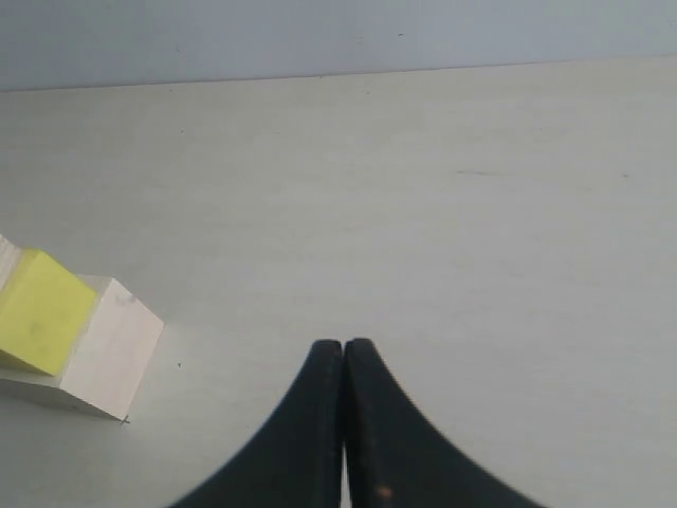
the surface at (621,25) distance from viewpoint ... 48.0 centimetres
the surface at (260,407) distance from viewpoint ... 38.3 centimetres
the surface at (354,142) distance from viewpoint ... 51.7 centimetres
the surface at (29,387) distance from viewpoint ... 35.7 centimetres
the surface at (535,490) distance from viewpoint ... 31.9 centimetres
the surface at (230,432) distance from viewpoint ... 37.8 centimetres
